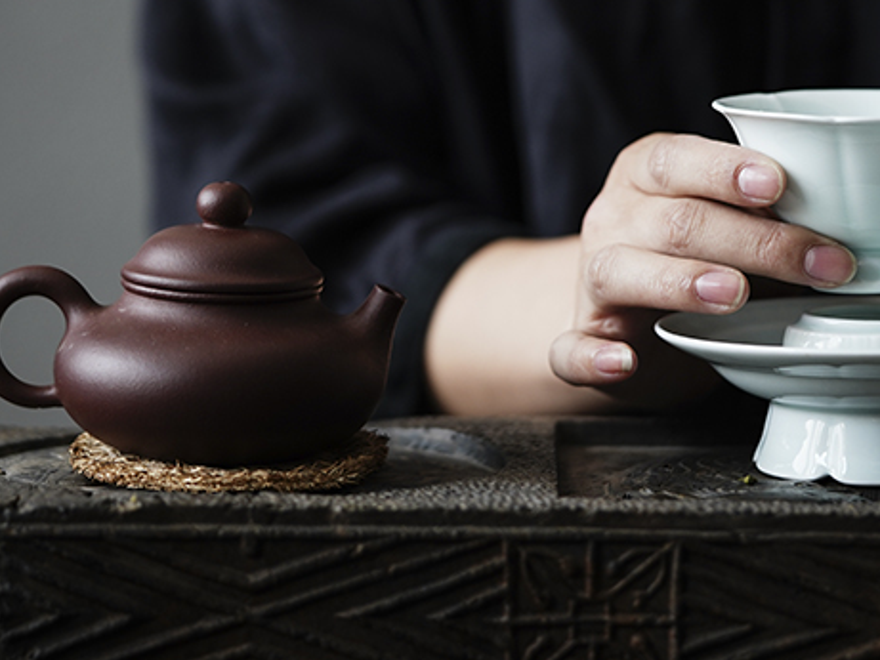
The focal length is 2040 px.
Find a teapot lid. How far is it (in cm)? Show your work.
Location: (222, 256)
Edge pixels: (123, 266), (319, 271)
Apparent size = sqrt((319 - 123)^2 + (271 - 266)^2) = 196 px
Real size: about 5.3 cm
Distance from the camera = focal length * real size / apparent size = 2040 * 5.3 / 196 = 55.2 cm
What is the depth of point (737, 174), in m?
0.547
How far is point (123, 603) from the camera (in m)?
0.531
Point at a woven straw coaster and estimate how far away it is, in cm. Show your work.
Location: (231, 479)
Edge pixels: (75, 468), (380, 464)
Apparent size = sqrt((380 - 75)^2 + (468 - 464)^2) = 305 px
Real size: about 8.3 cm
Distance from the camera = focal length * real size / apparent size = 2040 * 8.3 / 305 = 55.5 cm
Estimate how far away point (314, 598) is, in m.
0.528
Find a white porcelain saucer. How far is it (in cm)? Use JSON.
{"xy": [879, 384], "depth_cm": 53.9}
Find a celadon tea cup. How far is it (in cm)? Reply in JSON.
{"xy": [875, 165], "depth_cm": 52.7}
